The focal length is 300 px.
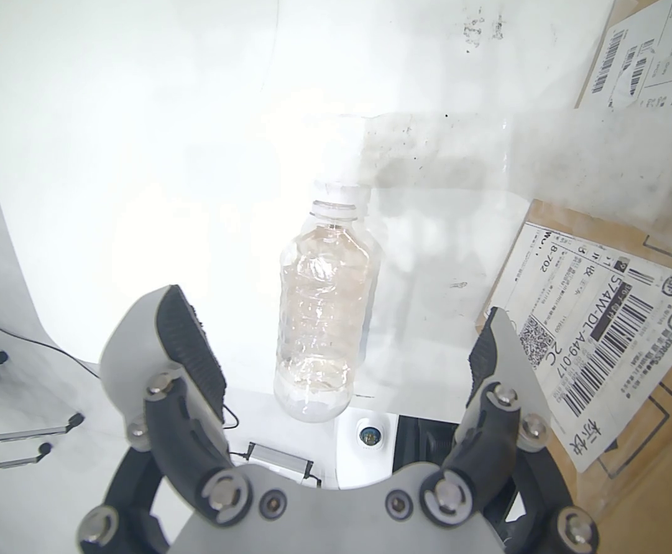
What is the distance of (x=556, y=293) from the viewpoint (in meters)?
0.151

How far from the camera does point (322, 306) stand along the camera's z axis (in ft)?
0.662

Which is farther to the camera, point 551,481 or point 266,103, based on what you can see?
point 266,103

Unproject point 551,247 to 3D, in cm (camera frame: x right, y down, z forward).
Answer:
(12.3, -1.7, 16.5)

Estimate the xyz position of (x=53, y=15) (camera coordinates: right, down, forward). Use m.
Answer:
(-0.208, -0.193, 0.201)

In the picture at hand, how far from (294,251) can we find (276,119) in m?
0.094

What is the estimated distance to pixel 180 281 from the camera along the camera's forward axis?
27.2 cm

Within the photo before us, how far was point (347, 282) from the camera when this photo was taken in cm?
20.2

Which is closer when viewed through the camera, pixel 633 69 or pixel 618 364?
pixel 618 364

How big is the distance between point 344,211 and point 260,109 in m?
0.100

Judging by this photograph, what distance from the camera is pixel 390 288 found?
0.796 ft

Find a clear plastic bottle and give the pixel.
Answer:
(323, 311)

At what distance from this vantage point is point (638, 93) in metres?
0.122

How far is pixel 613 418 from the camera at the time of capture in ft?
0.326

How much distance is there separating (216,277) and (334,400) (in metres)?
0.147

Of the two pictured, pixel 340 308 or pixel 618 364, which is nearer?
pixel 618 364

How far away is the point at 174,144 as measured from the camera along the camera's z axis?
8.95 inches

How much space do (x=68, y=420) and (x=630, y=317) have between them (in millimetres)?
1959
